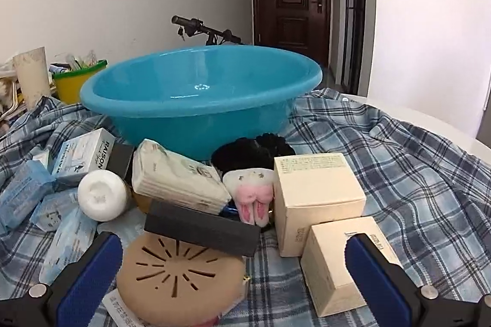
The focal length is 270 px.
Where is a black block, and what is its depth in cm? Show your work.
Position in the image: (203, 227)
Endpoints: (147, 215), (257, 243)
Size in the image = sqrt((257 - 147)^2 + (243 - 215)^2) = 114 px
Actual size: about 6.7 cm
Distance = focal length * actual size / size in the image = 270 * 6.7 / 114 = 15.9 cm
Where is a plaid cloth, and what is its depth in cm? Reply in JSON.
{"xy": [427, 171], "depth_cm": 25.4}
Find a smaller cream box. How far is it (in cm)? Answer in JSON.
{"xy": [336, 268], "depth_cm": 13.6}
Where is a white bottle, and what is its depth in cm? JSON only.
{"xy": [103, 196], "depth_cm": 17.6}
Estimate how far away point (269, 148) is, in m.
0.270
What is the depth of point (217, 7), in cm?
225.3
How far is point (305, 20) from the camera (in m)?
3.510
